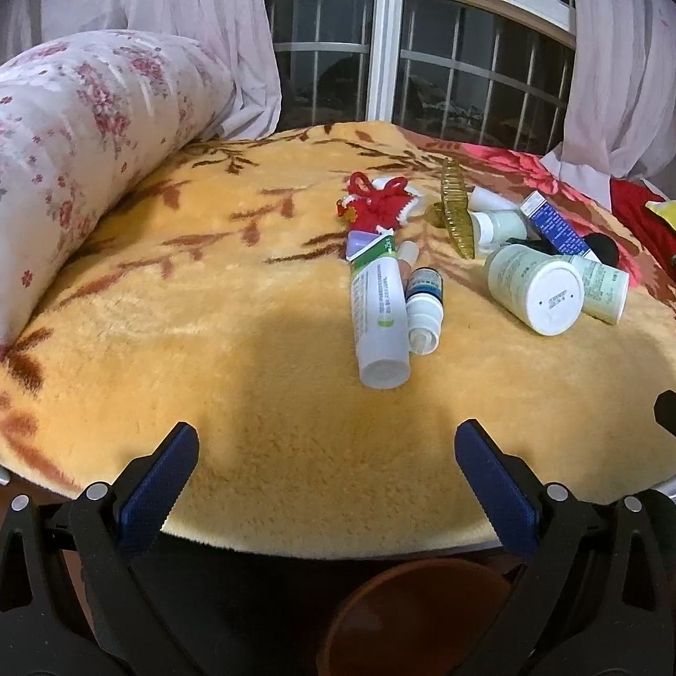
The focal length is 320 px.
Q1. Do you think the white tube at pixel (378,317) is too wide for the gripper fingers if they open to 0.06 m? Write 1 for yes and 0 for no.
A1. 0

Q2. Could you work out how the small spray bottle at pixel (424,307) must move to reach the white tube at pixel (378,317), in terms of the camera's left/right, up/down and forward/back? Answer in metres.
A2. 0.027 left, 0.007 down, 0.016 back

